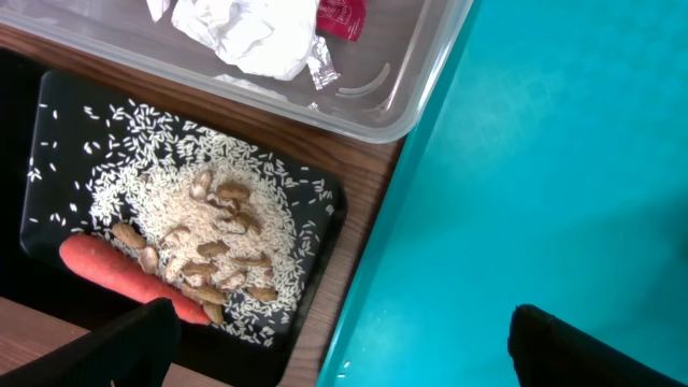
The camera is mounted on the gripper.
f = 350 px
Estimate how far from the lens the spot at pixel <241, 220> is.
26.8 cm.
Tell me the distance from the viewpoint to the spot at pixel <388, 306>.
28.8 cm.
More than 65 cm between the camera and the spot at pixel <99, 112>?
No.
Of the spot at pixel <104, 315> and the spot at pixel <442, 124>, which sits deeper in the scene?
The spot at pixel <104, 315>.
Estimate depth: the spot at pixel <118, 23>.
25.6 cm.
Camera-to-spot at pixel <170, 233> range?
28.0 cm.
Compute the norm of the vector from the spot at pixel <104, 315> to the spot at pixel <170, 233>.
9.5 cm.
